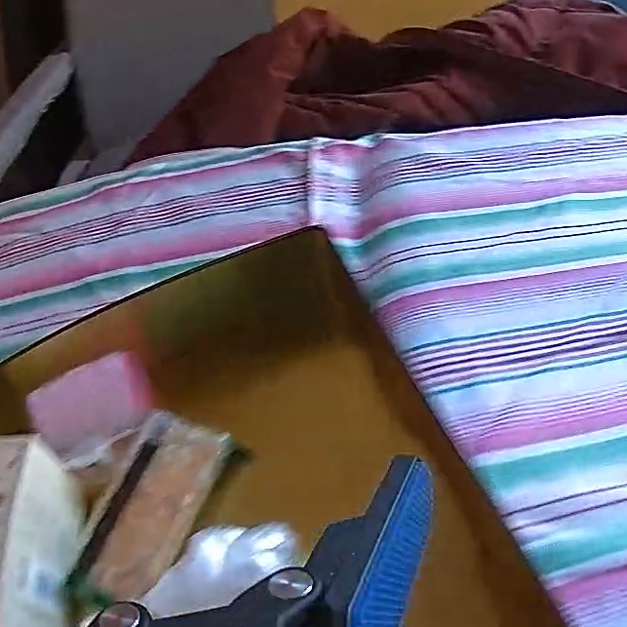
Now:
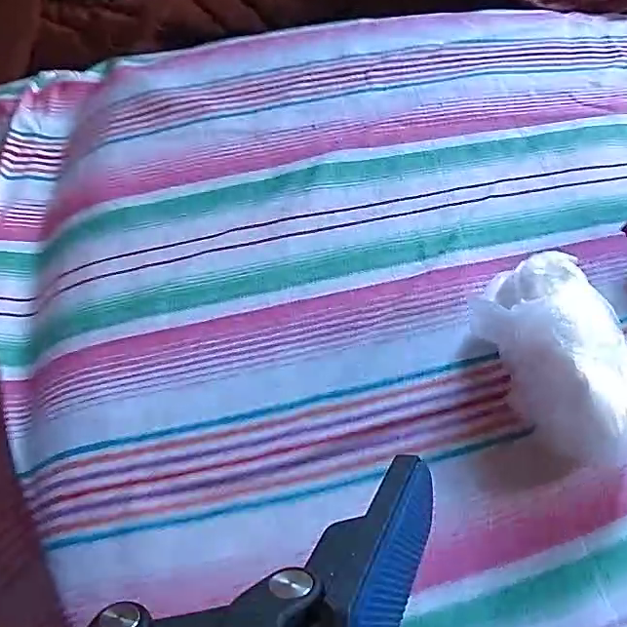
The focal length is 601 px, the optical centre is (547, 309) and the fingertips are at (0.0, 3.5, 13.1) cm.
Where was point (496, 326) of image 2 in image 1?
out of view
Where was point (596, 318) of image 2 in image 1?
out of view
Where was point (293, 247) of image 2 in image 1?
[557, 243]
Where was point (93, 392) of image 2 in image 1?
[436, 314]
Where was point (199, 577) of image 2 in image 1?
[532, 406]
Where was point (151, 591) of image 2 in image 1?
[500, 415]
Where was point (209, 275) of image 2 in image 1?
[506, 256]
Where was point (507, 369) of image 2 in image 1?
out of view
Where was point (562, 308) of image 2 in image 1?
out of view
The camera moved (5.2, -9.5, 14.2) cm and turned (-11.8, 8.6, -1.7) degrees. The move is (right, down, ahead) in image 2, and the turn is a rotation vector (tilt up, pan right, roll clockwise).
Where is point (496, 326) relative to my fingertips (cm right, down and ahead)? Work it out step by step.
In image 1: out of view, so can't triangulate
Depth by eye: about 19.7 cm
Right of the camera = (x - centre x) * depth / focal length = (496 - 547) * 19.7 / 601 = -1.7 cm
Down from the camera = (y - centre y) * depth / focal length = (326 - 309) * 19.7 / 601 = 0.6 cm
Offset = (right, down, depth) - fingertips = (-1.7, 0.6, 19.7) - (0.0, 3.5, 13.1) = (-1.7, -2.9, 6.6) cm
Is that point where the fingertips would close? no
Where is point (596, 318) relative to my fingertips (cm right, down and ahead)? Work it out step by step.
In image 1: out of view, so can't triangulate
Depth by eye: about 19.2 cm
Right of the camera = (x - centre x) * depth / focal length = (596 - 547) * 19.2 / 601 = 1.6 cm
Down from the camera = (y - centre y) * depth / focal length = (318 - 309) * 19.2 / 601 = 0.3 cm
Offset = (right, down, depth) - fingertips = (1.6, 0.3, 19.2) - (0.0, 3.5, 13.1) = (1.6, -3.2, 6.1) cm
Is that point where the fingertips would close? no
